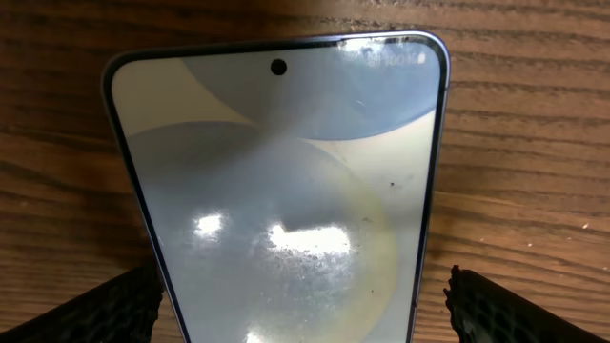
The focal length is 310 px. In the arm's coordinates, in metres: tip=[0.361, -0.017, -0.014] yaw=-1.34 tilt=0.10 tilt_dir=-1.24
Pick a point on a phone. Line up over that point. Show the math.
Phone: pixel (278, 132)
Spot straight below the gripper: (302, 276)
Offset right in the image ≈ -0.005 m
Offset up in the image ≈ 0.047 m
Image right, in the arm's axes = (cos(yaw), sin(yaw)) = (cos(-1.34), sin(-1.34)) = (0.229, -0.973)
Image up, in the arm's axes = (-sin(yaw), cos(yaw)) = (0.973, 0.229)
Move = offset right × image right + offset up × image up = -0.005 × (0.229, -0.973) + 0.047 × (0.973, 0.229) = (0.045, 0.016) m
Goal = tip + move = (0.361, -0.017) + (0.045, 0.016) = (0.406, -0.001) m
Length of the move = √(0.045² + 0.016²) = 0.048 m
Lined up before moving (within 0.02 m)? 0.048 ≥ 0.02, so no
